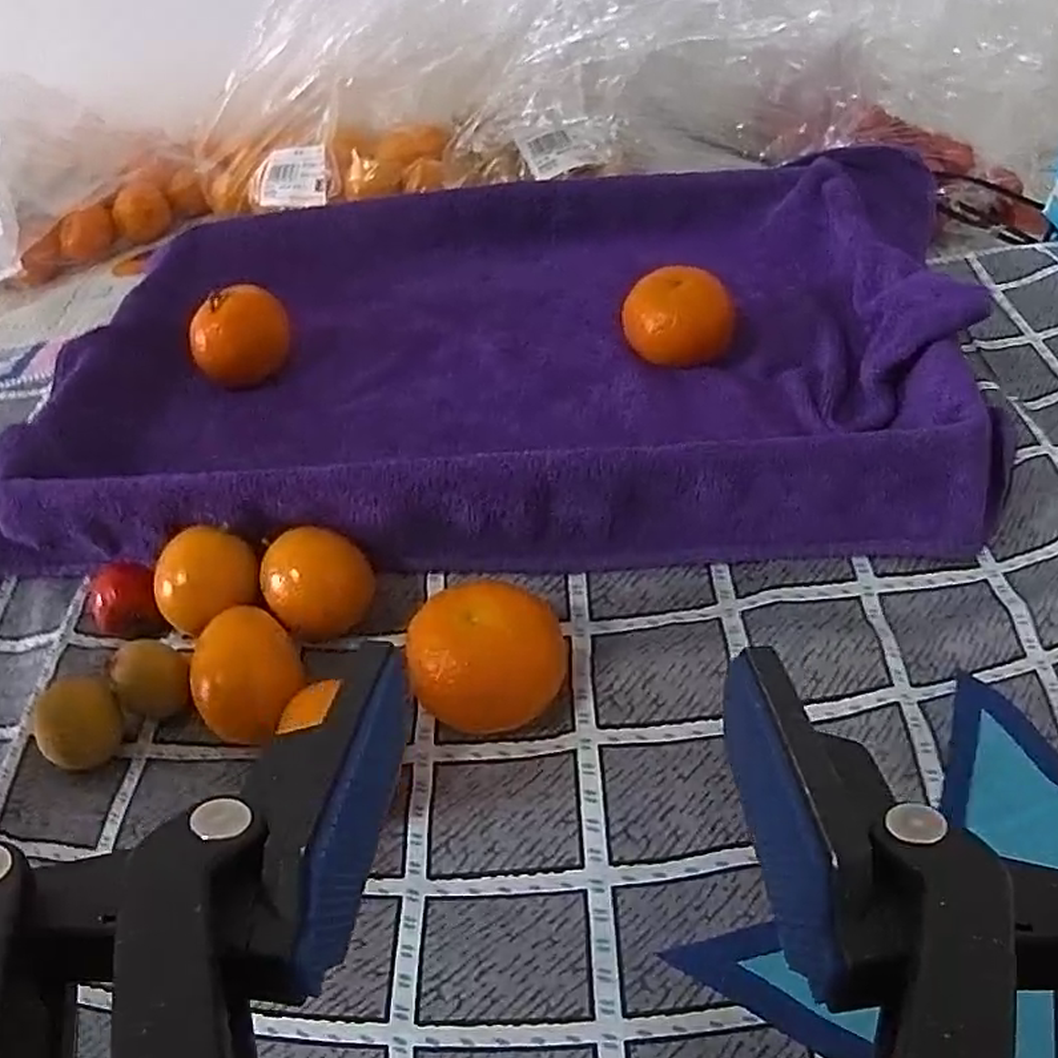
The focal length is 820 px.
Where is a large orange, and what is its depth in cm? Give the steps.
Position in the image: (485, 646)
Edge pixels: (468, 584), (505, 731)
Size in pixels = √((505 - 468)² + (731 - 584)²) = 152 px
True size ≈ 3.8 cm
Depth = focal length × true size / size in pixels = 820 × 3.8 / 152 = 20.5 cm
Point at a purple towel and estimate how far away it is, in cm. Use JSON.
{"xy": [463, 411], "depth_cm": 29.8}
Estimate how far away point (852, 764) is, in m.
0.086
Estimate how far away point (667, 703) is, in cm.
20.3
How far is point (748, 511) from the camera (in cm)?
23.0
